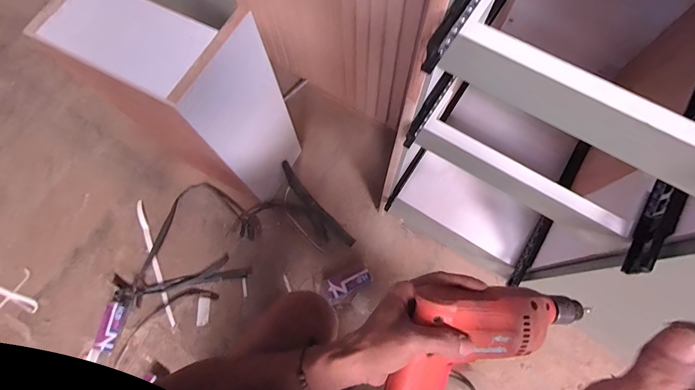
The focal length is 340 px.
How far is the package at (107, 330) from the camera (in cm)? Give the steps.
Endpoints: (119, 302), (101, 352)
Physical size: about 11.9 cm
Apparent size = sqrt((119 - 101)^2 + (352 - 302)^2) = 53 px
Depth = focal length * physical size / apparent size = 340 * 11.9 / 53 = 76.3 cm
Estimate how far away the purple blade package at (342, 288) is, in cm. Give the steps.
Endpoints: (321, 294), (369, 272)
Physical size: about 12.0 cm
Apparent size = sqrt((369 - 321)^2 + (294 - 272)^2) = 53 px
Depth = focal length * physical size / apparent size = 340 * 12.0 / 53 = 77.0 cm
